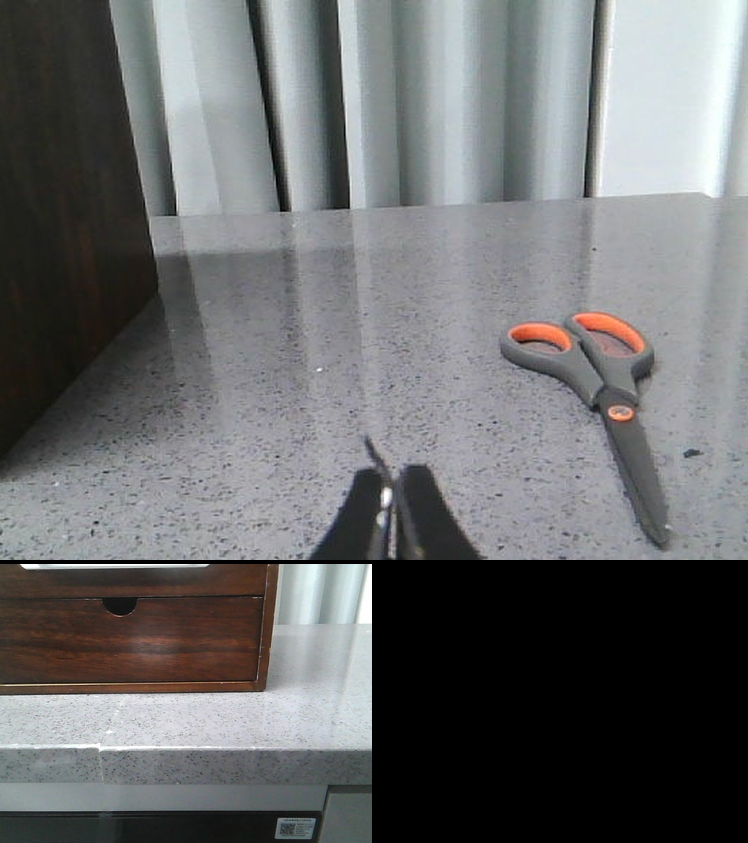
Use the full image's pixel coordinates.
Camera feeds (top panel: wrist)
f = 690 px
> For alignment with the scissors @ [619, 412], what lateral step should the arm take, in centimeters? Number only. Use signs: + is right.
+10.1
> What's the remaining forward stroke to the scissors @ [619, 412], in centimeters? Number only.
17.8
